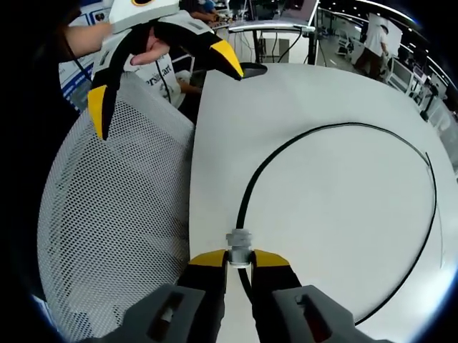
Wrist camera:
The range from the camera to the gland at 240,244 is 11.0 cm.
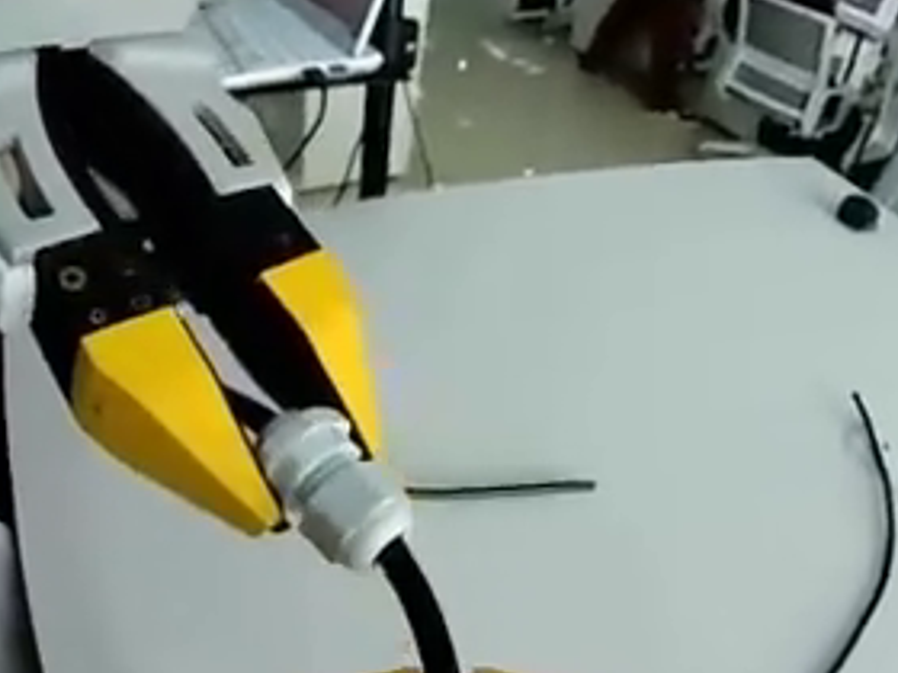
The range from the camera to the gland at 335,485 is 12.3 cm.
